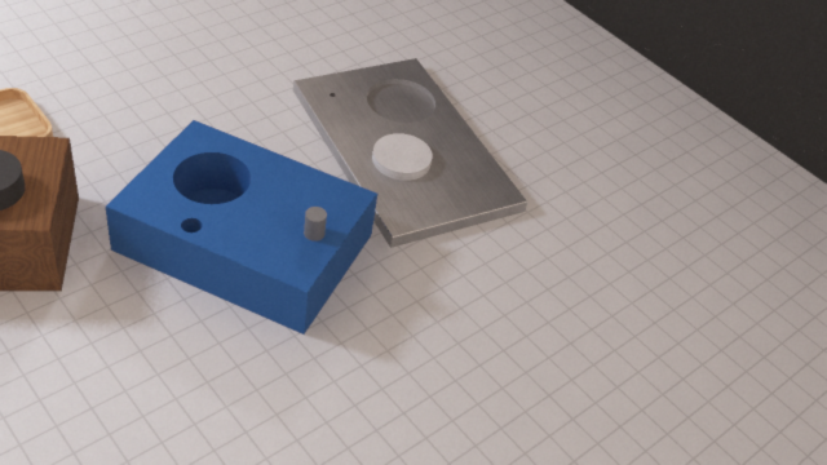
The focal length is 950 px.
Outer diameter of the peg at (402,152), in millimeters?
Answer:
40
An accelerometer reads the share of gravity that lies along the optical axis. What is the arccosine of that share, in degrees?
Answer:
45
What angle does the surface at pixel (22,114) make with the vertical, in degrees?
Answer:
89
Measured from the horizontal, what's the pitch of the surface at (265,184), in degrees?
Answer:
0
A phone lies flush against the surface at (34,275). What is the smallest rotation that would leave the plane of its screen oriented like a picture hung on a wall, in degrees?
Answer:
0
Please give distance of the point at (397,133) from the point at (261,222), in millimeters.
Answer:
145
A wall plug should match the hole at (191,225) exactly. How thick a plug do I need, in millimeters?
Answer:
12
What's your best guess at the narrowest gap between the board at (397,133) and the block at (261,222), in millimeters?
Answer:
7
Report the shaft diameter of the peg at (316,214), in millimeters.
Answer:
12
